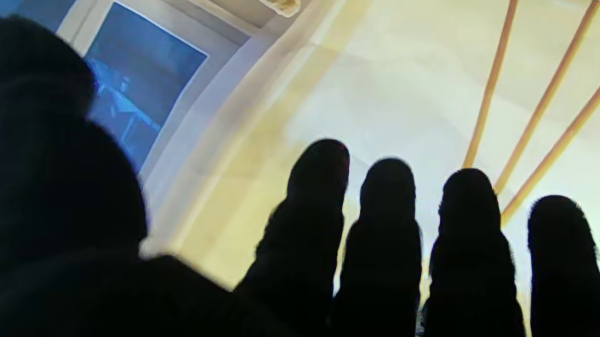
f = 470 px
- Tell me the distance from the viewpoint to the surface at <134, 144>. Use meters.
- 0.776 meters
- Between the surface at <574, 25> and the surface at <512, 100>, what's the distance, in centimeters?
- 11.2 centimeters
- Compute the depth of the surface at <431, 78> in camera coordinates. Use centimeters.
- 61.0 centimeters
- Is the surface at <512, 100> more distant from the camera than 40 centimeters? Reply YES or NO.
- YES
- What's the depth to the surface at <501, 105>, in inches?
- 22.0 inches
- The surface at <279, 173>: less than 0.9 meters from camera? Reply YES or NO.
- YES
